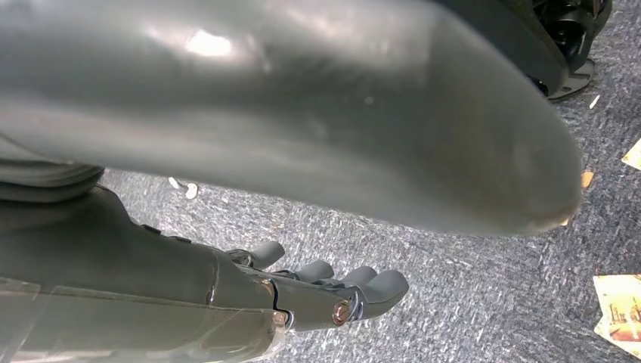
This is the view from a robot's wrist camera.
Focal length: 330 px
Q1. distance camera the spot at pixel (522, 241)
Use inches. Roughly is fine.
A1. Its depth is about 21 inches.

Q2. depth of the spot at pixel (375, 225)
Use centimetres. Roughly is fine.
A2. That's 69 centimetres.

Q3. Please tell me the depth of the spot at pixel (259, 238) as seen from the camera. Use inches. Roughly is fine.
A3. 34 inches.

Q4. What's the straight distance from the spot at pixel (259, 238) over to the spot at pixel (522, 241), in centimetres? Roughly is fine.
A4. That's roughly 60 centimetres.

